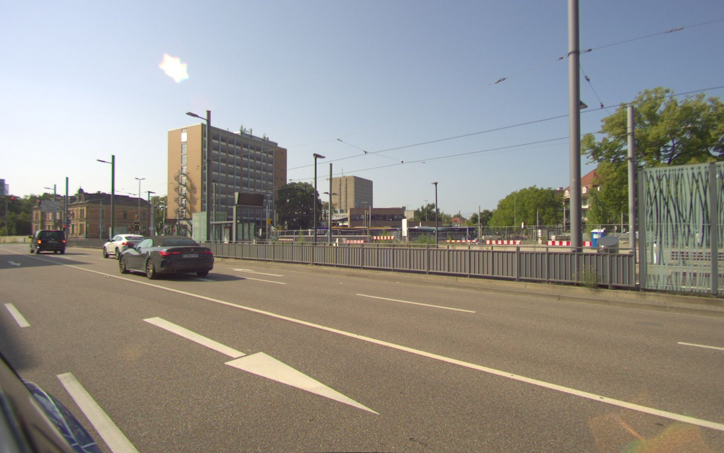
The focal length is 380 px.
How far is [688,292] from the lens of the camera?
8.01 m

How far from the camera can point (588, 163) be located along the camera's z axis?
57743 mm

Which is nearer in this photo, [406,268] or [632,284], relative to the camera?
[632,284]

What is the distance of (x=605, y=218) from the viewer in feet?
140

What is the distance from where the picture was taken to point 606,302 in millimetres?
8260

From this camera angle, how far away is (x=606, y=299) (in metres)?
8.28

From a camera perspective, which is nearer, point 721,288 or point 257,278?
point 721,288

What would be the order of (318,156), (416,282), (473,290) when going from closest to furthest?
(473,290) → (416,282) → (318,156)

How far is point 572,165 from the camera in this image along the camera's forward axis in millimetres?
9372

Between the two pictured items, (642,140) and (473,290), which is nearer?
(473,290)

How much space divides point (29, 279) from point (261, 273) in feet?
25.4

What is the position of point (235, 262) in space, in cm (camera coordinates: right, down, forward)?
(-642, 193, 1992)

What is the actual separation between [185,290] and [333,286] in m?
3.97

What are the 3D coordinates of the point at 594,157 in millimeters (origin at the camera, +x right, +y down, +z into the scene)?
(34077, -9415, 53812)

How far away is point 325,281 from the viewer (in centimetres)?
1225

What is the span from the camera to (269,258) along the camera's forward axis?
18.0m

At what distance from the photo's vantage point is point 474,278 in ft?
36.7

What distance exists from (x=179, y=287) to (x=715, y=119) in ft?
206

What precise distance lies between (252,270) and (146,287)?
20.3 ft

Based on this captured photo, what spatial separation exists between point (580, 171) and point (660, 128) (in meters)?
49.9

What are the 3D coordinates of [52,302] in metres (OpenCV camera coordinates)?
(-6.67, 1.64, 8.26)

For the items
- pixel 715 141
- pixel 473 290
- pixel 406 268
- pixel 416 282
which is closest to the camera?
pixel 473 290

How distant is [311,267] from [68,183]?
166 feet
